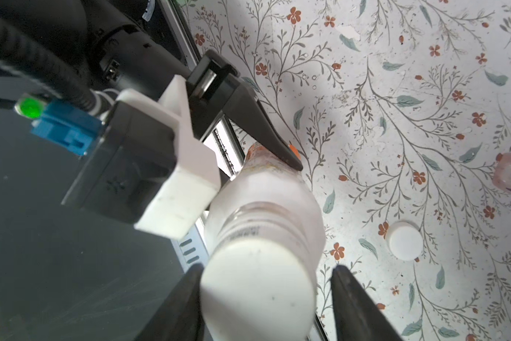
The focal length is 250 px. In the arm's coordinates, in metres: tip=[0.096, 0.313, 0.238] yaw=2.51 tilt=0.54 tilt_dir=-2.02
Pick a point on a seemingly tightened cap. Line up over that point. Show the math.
Seemingly tightened cap: pixel (258, 296)
Where the gripper would land: (270, 281)
Offset right in the picture ~ -0.002 m
Offset up in the picture ~ 0.003 m
Picture right, in the arm's axes = (cos(yaw), sin(yaw)) = (cos(2.51), sin(2.51)) = (-0.807, 0.590)
Picture up, in the arm's axes = (-sin(yaw), cos(yaw)) = (-0.590, -0.807)
Move = offset right * picture right + offset up * picture up = -0.002 * (-0.807, 0.590) + 0.003 * (-0.590, -0.807) = (0.000, -0.004) m
Target = tip + move = (0.096, 0.313) + (0.000, -0.004) = (0.096, 0.309) m
Length of the move = sqrt(0.000**2 + (-0.004)**2) = 0.004 m
Lined up before moving (within 0.02 m)? 0.004 < 0.02, so yes
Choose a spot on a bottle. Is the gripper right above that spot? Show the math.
Bottle: pixel (263, 210)
Where the gripper would land: (270, 281)
Offset right in the picture ~ -0.002 m
Offset up in the picture ~ 0.025 m
Picture right, in the arm's axes = (cos(yaw), sin(yaw)) = (cos(2.51), sin(2.51)) = (-0.807, 0.590)
Picture up, in the arm's axes = (-sin(yaw), cos(yaw)) = (-0.590, -0.807)
Move = offset right * picture right + offset up * picture up = -0.002 * (-0.807, 0.590) + 0.025 * (-0.590, -0.807) = (-0.013, -0.021) m
Target = tip + move = (0.096, 0.313) + (-0.013, -0.021) = (0.083, 0.292) m
Length of the move = sqrt((-0.013)**2 + (-0.021)**2) = 0.025 m
Lined up (within 0.02 m)? 0.025 >= 0.02, so no
